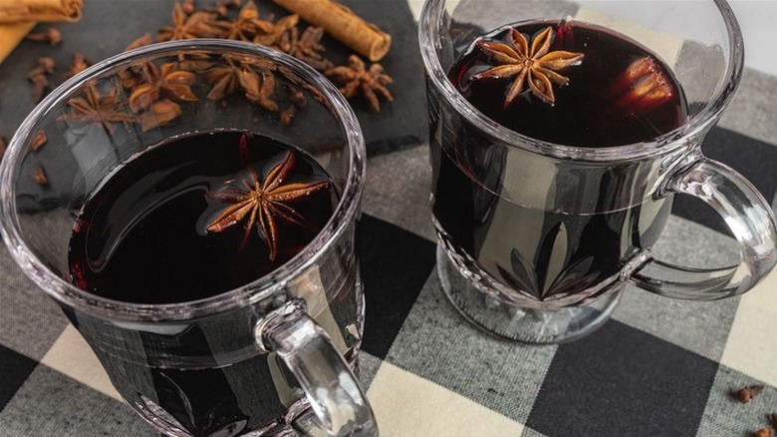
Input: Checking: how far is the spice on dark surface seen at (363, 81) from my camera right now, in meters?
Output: 0.46 meters or so.
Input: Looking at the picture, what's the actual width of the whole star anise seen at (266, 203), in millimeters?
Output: That'd be about 29 millimeters.
